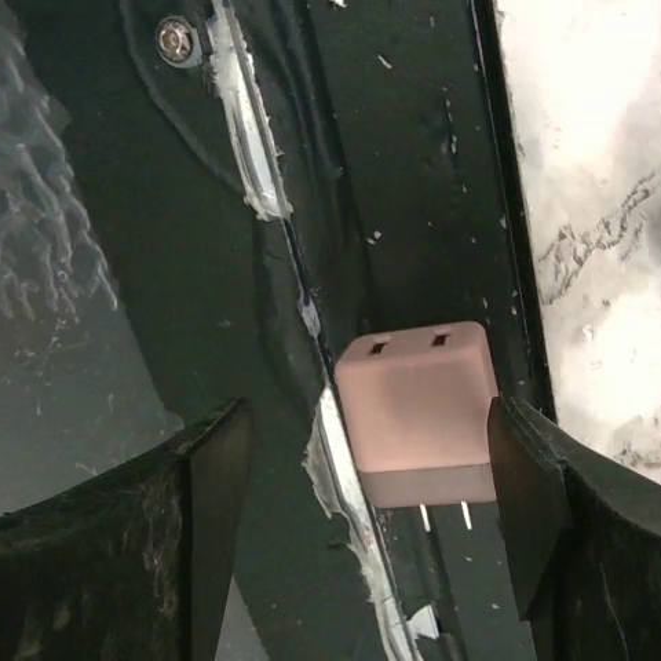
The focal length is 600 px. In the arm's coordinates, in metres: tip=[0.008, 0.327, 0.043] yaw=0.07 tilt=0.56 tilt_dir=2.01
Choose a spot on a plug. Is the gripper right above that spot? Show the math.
Plug: pixel (413, 375)
Spot straight below the gripper: (381, 391)
Offset right in the image ≈ 0.008 m
Offset up in the image ≈ 0.005 m
Image right, in the arm's axes = (cos(yaw), sin(yaw)) = (cos(0.07), sin(0.07)) = (0.998, 0.070)
Image up, in the arm's axes = (-sin(yaw), cos(yaw)) = (-0.070, 0.998)
Move = offset right × image right + offset up × image up = 0.008 × (0.998, 0.070) + 0.005 × (-0.070, 0.998) = (0.008, 0.006) m
Target = tip + move = (0.008, 0.327) + (0.008, 0.006) = (0.016, 0.333) m
Length of the move = √(0.008² + 0.006²) = 0.010 m
Lined up (within 0.02 m)? 0.010 < 0.02, so yes
